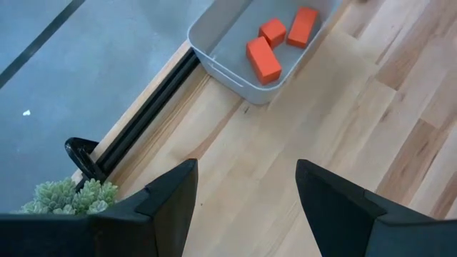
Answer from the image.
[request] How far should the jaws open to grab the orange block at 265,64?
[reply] Around 3.4 cm, I'd say.
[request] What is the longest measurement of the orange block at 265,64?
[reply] I make the orange block at 265,64 about 6.4 cm.
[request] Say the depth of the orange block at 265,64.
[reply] Around 32.6 cm.
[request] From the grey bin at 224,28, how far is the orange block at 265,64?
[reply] Straight line: 9.6 cm.
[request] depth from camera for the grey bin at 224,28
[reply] Roughly 36.1 cm.
